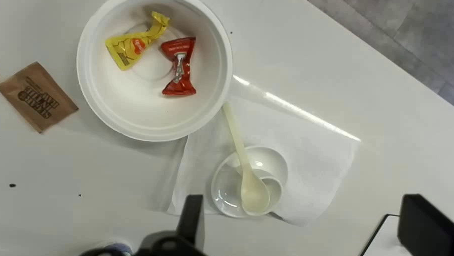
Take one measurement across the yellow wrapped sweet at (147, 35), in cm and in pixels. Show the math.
Real size: about 6.8 cm
Endpoints: (112, 57), (168, 23)
Apparent size = sqrt((168 - 112)^2 + (57 - 23)^2) = 66 px
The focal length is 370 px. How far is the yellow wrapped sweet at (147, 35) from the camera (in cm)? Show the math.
Distance = focal length * real size / apparent size = 370 * 6.8 / 66 = 38.1 cm
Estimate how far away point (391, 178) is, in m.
0.648
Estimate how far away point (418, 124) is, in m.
0.604
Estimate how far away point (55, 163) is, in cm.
42.7
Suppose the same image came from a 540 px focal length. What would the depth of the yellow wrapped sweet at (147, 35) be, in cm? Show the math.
Distance = focal length * real size / apparent size = 540 * 6.8 / 66 = 55.6 cm
